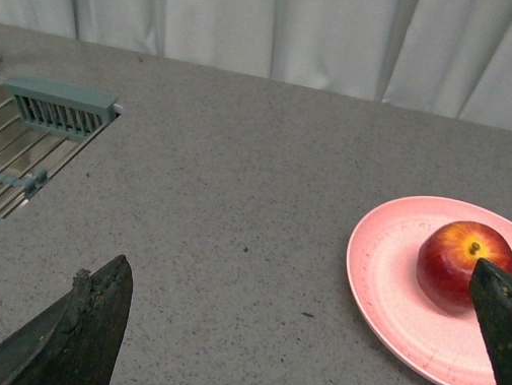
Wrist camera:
- Shifting the gripper to the camera's right: is that moving closer to the apple?
- Yes.
- To measure how far the apple is from the gripper, holding the tape's zero end at the apple, which way would the tape run as seen from the camera, left or right?
- Left.
